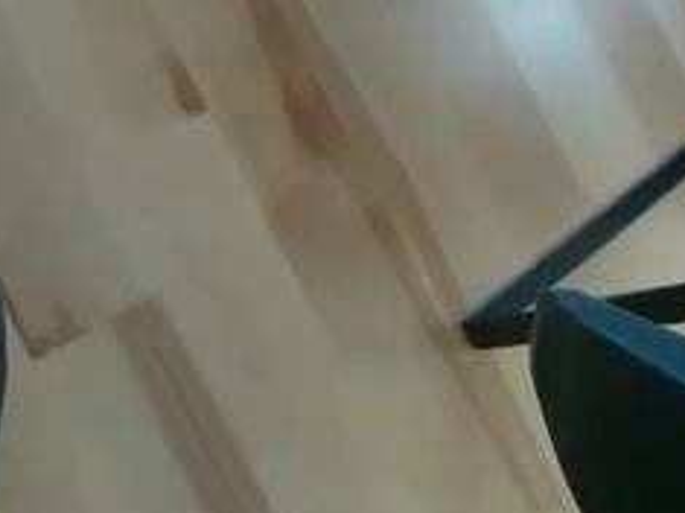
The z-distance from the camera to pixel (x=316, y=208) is 0.319m.
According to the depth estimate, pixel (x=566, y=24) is 0.395m from the camera.
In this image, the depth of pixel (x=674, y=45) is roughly 0.427m.
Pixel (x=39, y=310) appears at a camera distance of 0.263m.
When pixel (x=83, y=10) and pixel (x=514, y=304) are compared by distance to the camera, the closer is pixel (x=83, y=10).
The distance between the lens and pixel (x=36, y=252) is 0.265m.
